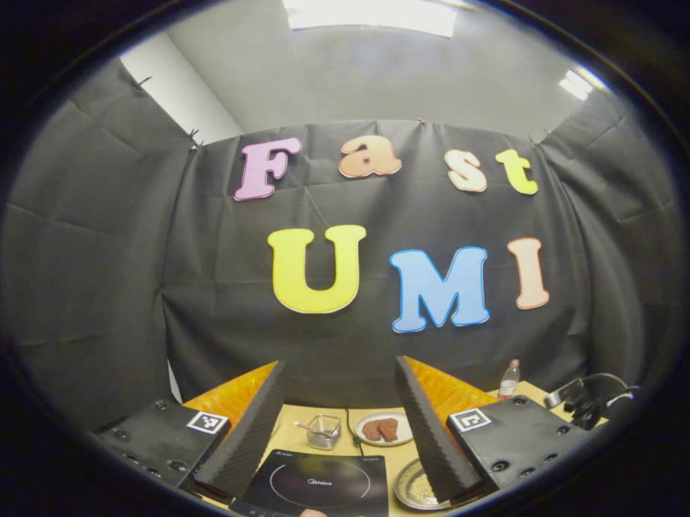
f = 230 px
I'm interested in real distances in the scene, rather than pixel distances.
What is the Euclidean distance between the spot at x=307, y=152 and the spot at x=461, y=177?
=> 28.2 inches
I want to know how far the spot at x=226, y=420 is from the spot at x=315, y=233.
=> 32.5 inches
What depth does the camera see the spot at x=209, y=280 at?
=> 32.4 inches
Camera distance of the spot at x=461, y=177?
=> 34.7 inches
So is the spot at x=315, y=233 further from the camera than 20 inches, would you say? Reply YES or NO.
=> YES
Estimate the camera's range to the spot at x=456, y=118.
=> 77.2 inches
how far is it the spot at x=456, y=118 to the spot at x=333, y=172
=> 88.0 inches
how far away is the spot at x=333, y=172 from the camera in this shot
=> 36.1 inches
